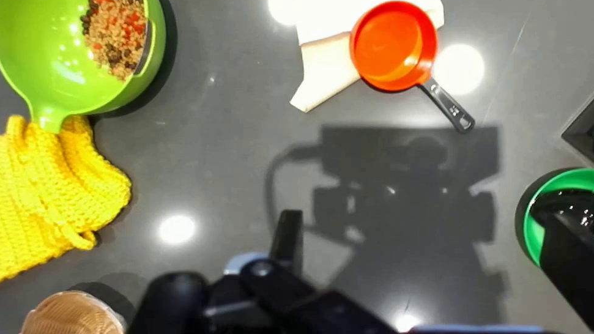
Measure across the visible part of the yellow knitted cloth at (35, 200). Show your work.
Real span ≈ 17.3 cm
Edge pixels: (7, 123), (56, 256)
Apparent span = √((56 - 7)² + (256 - 123)²) = 142 px
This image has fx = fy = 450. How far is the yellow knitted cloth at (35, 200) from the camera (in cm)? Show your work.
Depth = focal length · real span / apparent span = 450 · 17.3 / 142 = 54.8 cm
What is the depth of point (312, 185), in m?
0.54
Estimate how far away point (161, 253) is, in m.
0.57
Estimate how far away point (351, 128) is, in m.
0.53
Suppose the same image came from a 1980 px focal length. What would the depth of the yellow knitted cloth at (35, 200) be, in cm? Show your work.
Depth = focal length · real span / apparent span = 1980 · 17.3 / 142 = 241.2 cm
